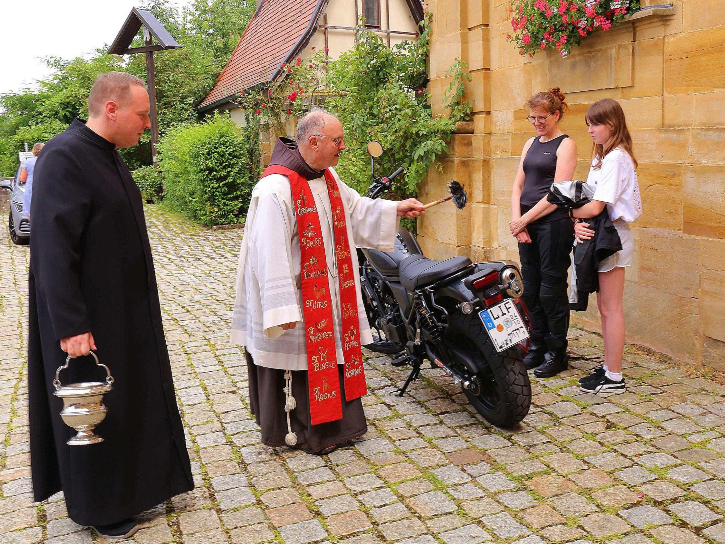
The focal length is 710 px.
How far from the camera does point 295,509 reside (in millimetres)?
3535

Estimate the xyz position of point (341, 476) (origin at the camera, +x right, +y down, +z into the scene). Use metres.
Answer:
(-0.11, 1.11, 3.88)

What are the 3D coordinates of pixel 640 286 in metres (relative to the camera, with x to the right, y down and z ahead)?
(2.21, 0.11, 5.63)

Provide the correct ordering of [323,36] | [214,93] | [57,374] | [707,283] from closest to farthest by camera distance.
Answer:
1. [57,374]
2. [707,283]
3. [323,36]
4. [214,93]

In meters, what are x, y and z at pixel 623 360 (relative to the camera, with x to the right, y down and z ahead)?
(2.02, 0.68, 5.50)

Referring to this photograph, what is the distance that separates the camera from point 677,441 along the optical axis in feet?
13.3

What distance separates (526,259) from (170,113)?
2005 cm

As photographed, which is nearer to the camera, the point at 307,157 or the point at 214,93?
the point at 307,157

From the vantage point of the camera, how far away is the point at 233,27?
34.8 metres

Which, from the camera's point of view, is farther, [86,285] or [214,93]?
[214,93]

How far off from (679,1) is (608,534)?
3.86 meters

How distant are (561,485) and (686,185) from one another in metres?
2.68

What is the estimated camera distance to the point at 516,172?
6.96 metres

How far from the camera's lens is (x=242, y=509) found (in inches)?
140

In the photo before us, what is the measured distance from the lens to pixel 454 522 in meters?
3.34

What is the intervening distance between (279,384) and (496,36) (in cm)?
472

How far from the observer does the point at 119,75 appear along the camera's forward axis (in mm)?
3269

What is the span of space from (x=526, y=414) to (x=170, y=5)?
127 feet

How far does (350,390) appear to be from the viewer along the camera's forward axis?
4.22 metres

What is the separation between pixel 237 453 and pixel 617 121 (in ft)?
10.4

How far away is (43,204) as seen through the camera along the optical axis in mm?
3077

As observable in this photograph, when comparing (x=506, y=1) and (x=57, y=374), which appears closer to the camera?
(x=57, y=374)

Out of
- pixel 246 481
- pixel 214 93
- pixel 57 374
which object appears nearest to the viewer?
pixel 57 374
